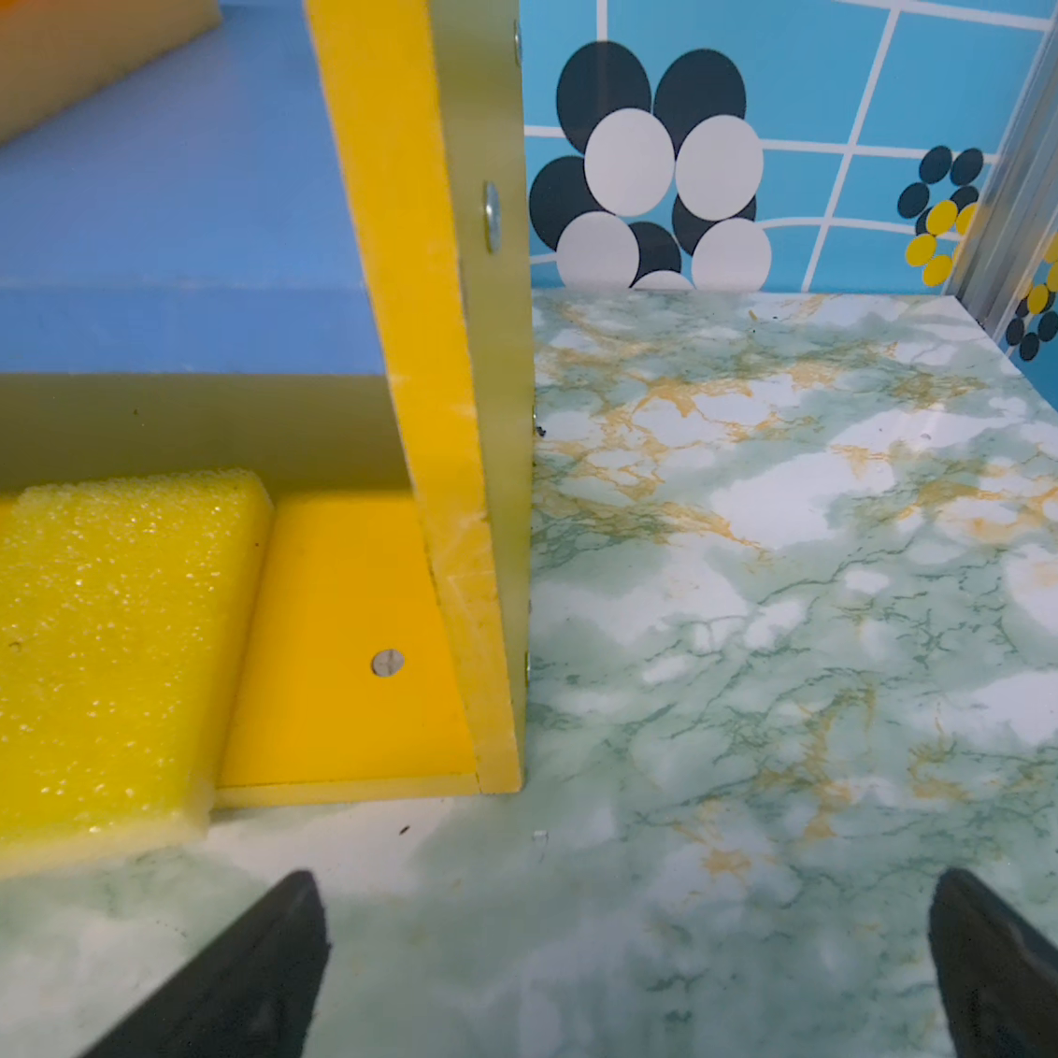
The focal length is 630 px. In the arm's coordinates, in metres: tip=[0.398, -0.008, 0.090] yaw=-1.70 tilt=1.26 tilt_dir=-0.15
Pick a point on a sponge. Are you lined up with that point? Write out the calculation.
Sponge: at (44, 757)
Spot straight below the gripper: (584, 1030)
Error right in the image ≈ -0.133 m
Error up in the image ≈ 0.041 m
Image right, in the arm's axes = (cos(yaw), sin(yaw)) = (cos(-1.70), sin(-1.70)) = (-0.129, -0.992)
Image up, in the arm's axes = (-sin(yaw), cos(yaw)) = (0.992, -0.129)
Move = error right · image right + error up · image up = -0.133 · (-0.129, -0.992) + 0.041 · (0.992, -0.129) = (0.058, 0.127) m
Goal = tip + move = (0.398, -0.008) + (0.058, 0.127) = (0.456, 0.119) m
Length of the move = √(0.058² + 0.127²) = 0.140 m
Lined up (within 0.02 m)? 0.140 ≥ 0.02, so no
